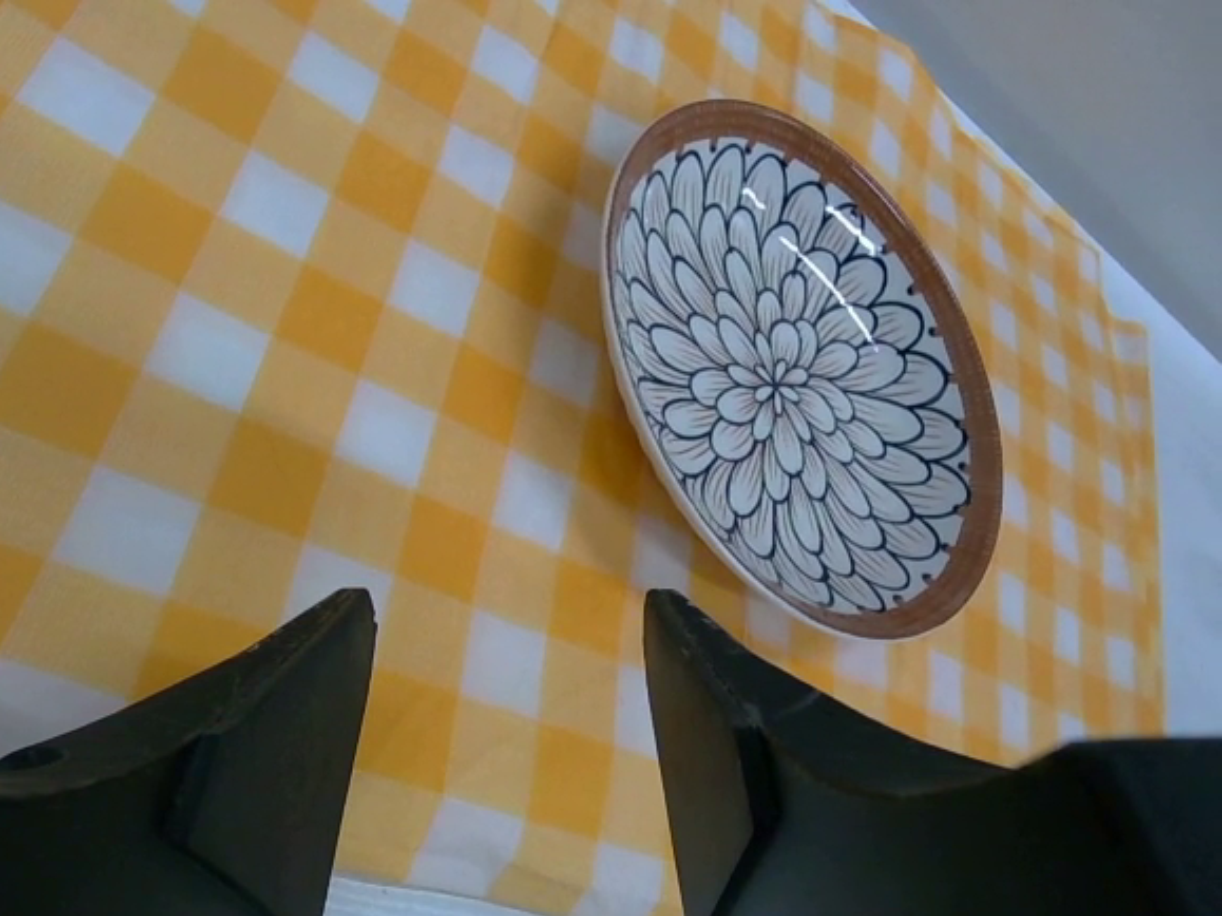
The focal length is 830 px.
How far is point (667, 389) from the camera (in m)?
0.286
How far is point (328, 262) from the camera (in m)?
0.233
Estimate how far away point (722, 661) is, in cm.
10.6
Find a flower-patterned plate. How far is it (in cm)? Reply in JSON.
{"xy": [803, 378], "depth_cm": 32.9}
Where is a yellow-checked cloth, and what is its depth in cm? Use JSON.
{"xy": [239, 326], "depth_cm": 21.4}
